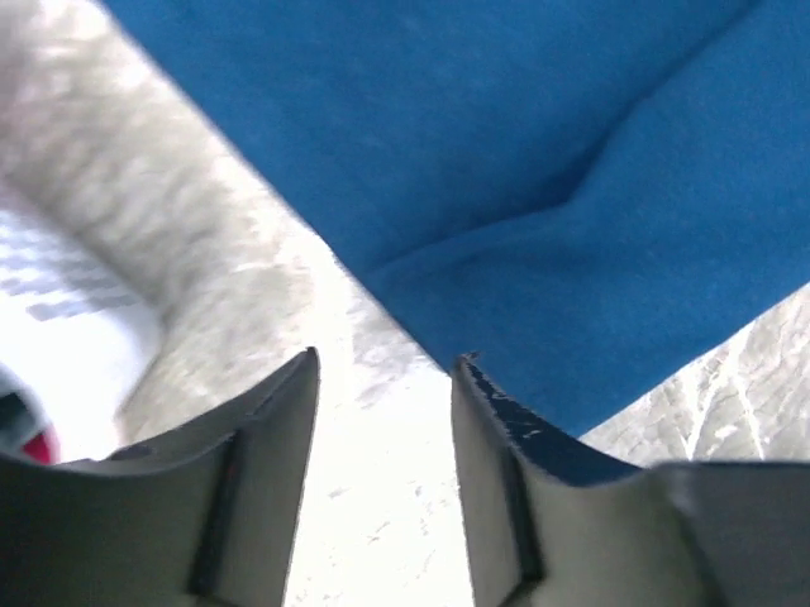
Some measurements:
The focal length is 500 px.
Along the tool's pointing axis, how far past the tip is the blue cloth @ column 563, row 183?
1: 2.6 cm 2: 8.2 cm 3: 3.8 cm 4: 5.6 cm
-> 2
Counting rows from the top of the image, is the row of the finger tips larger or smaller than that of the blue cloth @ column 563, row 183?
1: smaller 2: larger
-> 2
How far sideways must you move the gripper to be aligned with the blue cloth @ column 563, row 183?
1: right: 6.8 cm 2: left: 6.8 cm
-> 1
